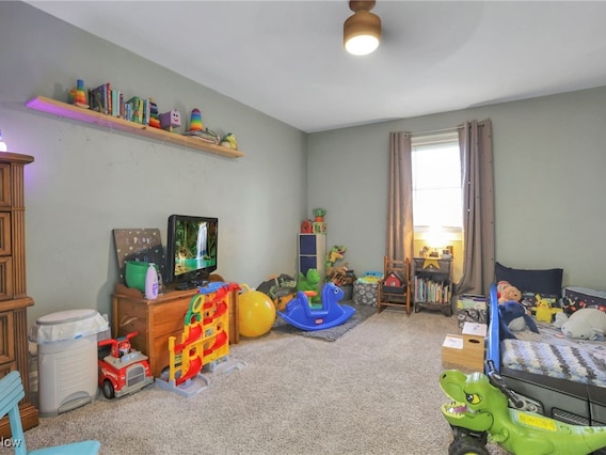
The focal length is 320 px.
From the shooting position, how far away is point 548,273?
336 cm

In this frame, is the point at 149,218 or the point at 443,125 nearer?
the point at 149,218

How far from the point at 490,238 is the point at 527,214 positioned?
0.47 m

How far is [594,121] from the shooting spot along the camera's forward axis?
3.31m

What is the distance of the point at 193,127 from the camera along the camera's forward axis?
9.69 ft

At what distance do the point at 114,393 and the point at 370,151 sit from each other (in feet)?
12.9

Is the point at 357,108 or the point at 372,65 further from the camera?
the point at 357,108

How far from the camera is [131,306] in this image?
2328 millimetres

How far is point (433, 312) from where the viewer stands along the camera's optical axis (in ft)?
13.1

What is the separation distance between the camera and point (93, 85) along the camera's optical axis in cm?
235

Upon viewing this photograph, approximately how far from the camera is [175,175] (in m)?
2.96

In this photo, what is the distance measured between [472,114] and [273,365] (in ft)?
11.9

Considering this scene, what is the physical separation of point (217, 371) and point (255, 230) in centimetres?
188

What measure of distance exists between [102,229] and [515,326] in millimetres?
3343

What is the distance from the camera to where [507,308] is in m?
2.65

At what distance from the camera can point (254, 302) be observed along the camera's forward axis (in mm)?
3068

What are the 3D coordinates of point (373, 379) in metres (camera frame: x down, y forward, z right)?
(1.08, 2.27, 0.50)

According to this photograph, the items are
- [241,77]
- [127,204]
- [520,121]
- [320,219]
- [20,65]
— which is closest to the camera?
[20,65]

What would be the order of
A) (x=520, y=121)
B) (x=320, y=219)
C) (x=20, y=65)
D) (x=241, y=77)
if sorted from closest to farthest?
(x=20, y=65) → (x=241, y=77) → (x=520, y=121) → (x=320, y=219)

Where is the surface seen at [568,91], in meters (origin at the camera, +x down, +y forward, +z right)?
(-1.44, 3.39, 2.81)

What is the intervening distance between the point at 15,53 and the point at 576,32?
12.5 feet

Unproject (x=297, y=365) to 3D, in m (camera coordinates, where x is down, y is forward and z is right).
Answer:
(1.08, 2.50, -0.05)

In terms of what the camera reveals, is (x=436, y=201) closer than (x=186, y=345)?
No
